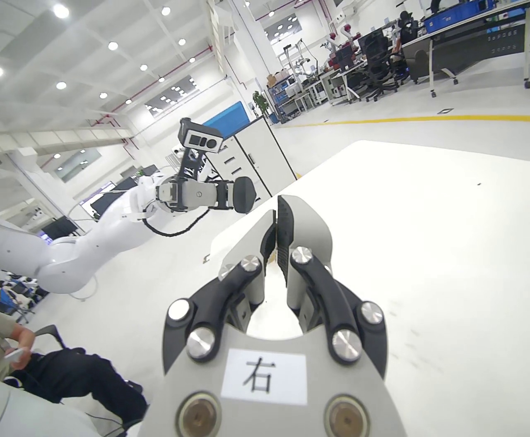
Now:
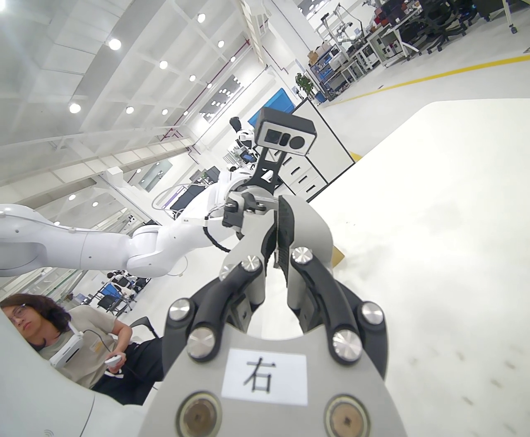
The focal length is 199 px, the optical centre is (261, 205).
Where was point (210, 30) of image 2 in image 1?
[173, 25]
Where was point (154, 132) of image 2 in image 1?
[85, 115]
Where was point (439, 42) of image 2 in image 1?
[376, 93]
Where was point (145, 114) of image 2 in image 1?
[78, 93]
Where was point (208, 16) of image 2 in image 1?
[173, 11]
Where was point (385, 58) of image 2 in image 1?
[332, 97]
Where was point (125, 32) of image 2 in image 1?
[76, 2]
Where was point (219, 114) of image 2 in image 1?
[168, 111]
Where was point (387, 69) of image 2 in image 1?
[333, 107]
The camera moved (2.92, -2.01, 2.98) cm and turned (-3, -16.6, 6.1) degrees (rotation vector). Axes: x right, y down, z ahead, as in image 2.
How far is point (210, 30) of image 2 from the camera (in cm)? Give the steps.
Same point in image 1: (173, 25)
Lens distortion: too large to triangulate
Depth by eye ≈ 420.3 cm
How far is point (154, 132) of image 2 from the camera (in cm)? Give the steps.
Same point in image 1: (85, 115)
Lens distortion: too large to triangulate
Depth by eye ≈ 530.3 cm
